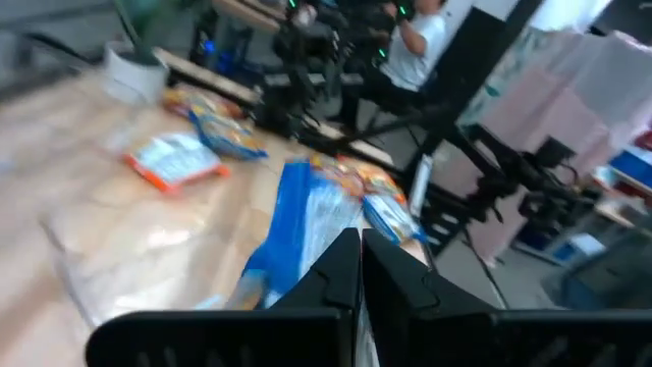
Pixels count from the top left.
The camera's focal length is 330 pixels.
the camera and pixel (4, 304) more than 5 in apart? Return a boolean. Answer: True
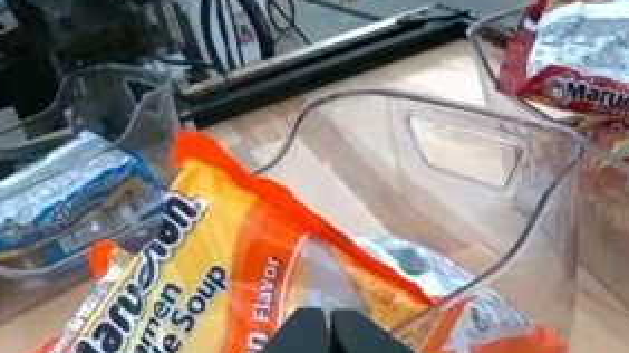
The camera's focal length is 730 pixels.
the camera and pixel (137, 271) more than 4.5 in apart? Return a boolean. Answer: True
